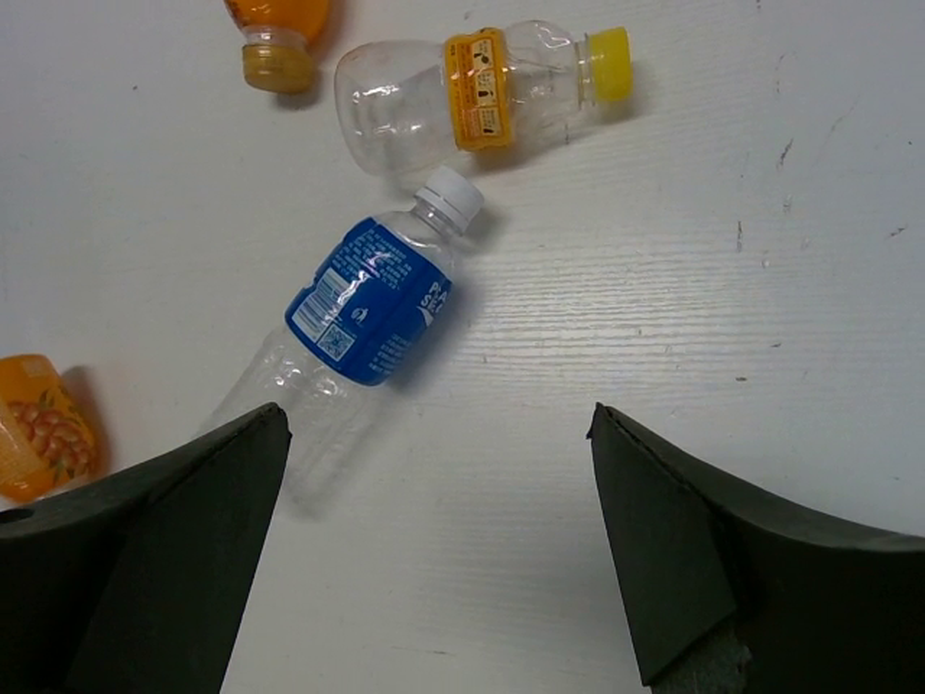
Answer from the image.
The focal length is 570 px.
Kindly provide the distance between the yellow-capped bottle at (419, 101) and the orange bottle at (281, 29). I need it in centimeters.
11.4 cm
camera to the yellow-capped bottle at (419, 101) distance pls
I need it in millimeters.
288 mm
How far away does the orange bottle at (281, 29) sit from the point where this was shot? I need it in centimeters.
33.1 cm
